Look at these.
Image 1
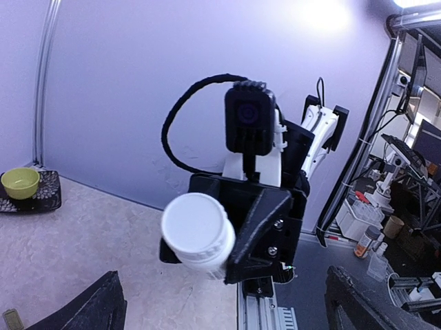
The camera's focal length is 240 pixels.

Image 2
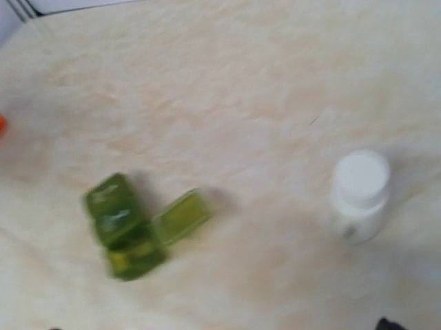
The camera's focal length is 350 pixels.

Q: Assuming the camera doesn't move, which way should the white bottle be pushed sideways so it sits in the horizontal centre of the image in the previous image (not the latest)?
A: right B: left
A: B
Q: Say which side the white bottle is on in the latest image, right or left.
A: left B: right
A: B
